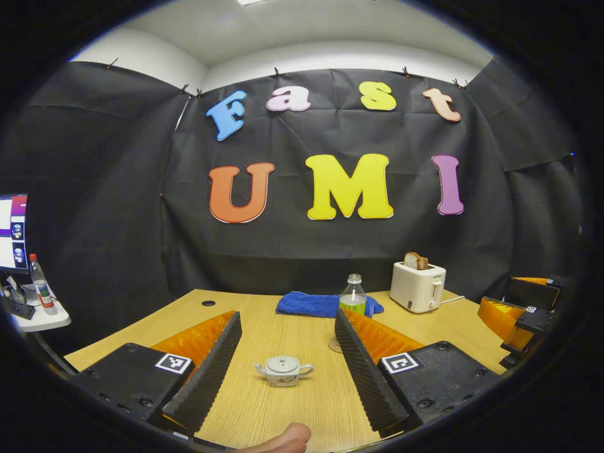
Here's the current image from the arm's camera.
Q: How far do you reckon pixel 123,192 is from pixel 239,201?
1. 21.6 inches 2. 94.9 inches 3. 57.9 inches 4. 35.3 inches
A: 1.
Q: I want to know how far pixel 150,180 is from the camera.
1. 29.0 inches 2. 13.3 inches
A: 1.
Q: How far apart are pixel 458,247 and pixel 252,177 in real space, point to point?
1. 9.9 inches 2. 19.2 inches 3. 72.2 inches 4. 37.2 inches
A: 4.
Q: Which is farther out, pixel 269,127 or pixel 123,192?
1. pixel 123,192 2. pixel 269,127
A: 2.
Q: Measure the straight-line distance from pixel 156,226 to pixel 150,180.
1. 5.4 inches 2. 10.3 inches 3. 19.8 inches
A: 2.
